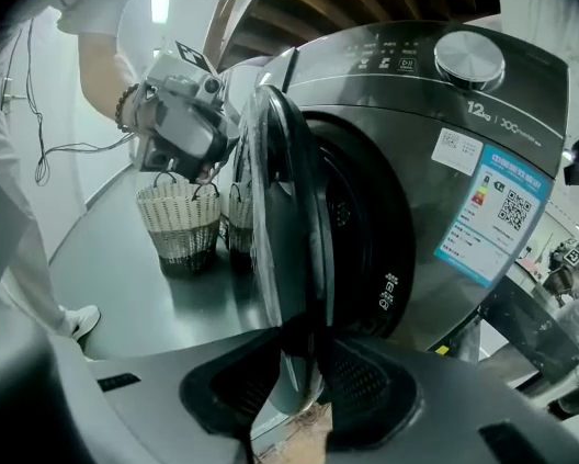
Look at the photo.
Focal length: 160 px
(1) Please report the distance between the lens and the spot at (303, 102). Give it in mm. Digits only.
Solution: 233
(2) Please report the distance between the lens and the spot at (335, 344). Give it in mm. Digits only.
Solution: 72
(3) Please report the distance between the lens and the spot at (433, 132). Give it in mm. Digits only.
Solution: 110
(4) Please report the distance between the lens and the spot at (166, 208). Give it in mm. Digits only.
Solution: 589
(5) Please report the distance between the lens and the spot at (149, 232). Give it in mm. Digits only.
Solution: 626
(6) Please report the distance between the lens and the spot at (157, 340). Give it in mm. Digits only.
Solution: 480
